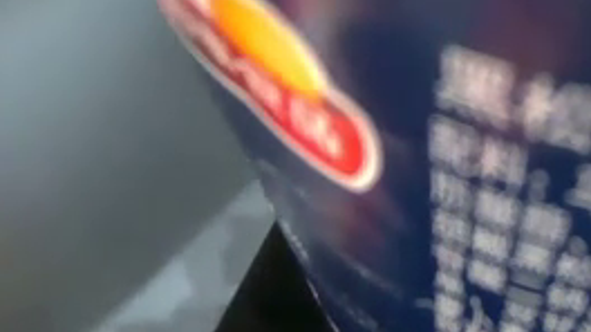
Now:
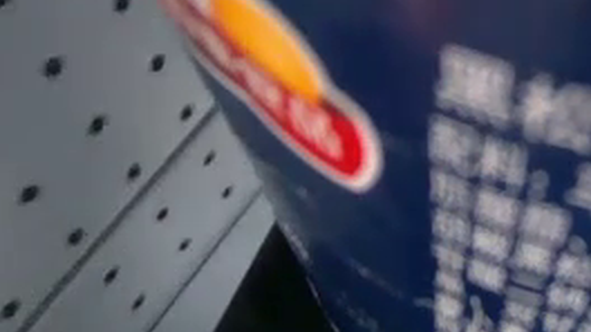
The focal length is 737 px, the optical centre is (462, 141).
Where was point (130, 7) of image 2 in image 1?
out of view
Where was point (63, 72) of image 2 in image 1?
out of view
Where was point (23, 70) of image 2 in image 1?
out of view
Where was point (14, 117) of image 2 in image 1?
out of view
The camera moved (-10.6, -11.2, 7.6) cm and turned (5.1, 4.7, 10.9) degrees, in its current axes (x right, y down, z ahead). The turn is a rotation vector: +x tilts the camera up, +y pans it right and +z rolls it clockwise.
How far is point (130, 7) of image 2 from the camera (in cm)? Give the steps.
In image 1: out of view, so can't triangulate
Estimated depth ≈ 17.9 cm
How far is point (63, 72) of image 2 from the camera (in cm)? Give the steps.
In image 1: out of view, so can't triangulate
Estimated depth ≈ 17.0 cm
